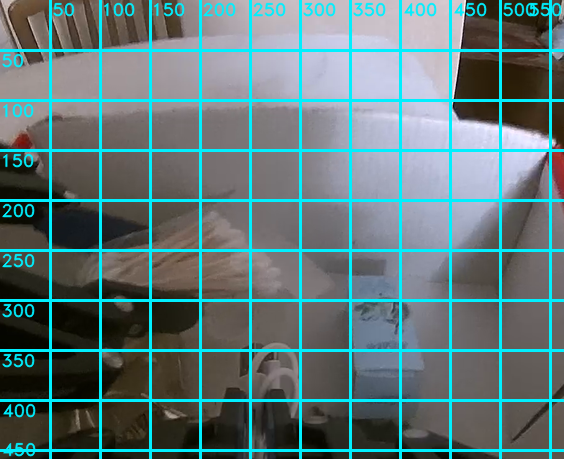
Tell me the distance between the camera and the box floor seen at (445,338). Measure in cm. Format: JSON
{"value_cm": 22.7}
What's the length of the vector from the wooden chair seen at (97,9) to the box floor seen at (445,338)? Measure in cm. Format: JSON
{"value_cm": 117.4}
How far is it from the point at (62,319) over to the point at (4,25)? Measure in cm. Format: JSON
{"value_cm": 137.2}
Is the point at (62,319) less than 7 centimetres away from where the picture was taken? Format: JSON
{"value": false}
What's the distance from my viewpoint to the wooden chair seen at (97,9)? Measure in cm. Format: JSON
{"value_cm": 103.6}
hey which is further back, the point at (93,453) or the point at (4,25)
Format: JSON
{"value": "point at (4,25)"}
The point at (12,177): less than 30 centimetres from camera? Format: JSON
{"value": true}
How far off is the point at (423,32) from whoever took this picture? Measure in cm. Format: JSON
{"value_cm": 113.7}
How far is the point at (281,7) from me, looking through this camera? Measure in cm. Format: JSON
{"value_cm": 109.3}
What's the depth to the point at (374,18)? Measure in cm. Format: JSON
{"value_cm": 111.3}
